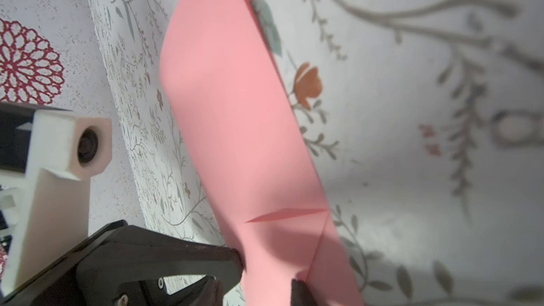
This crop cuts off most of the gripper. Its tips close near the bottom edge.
Measured at the fingertips, my distance to the pink paper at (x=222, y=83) is 3 inches.
